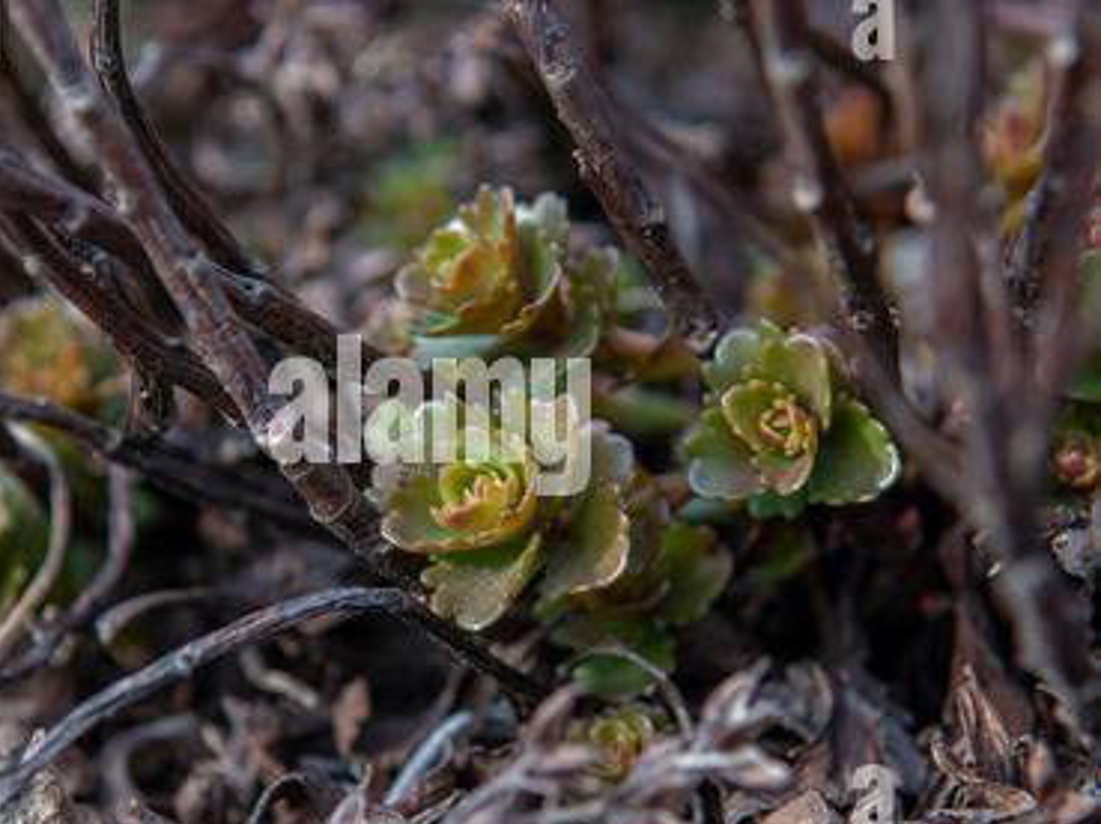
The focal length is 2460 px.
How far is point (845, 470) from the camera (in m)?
0.192
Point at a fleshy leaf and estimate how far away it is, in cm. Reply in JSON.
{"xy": [481, 580], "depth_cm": 18.8}
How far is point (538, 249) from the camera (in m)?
0.204
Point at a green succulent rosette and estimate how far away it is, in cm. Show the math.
Location: (502, 506)
Edges: (374, 485), (628, 529)
Apparent size = sqrt((628 - 374)^2 + (529 - 485)^2) = 258 px
True size ≈ 2.0 cm
Depth = focal length * true size / apparent size = 2460 * 2.0 / 258 = 19.1 cm
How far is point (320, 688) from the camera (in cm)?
22.4
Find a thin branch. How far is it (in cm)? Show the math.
Location: (189, 667)
Edges: (1, 777), (401, 592)
Apparent size = sqrt((401 - 1)^2 + (777 - 592)^2) = 441 px
True size ≈ 3.3 cm
Depth = focal length * true size / apparent size = 2460 * 3.3 / 441 = 18.4 cm
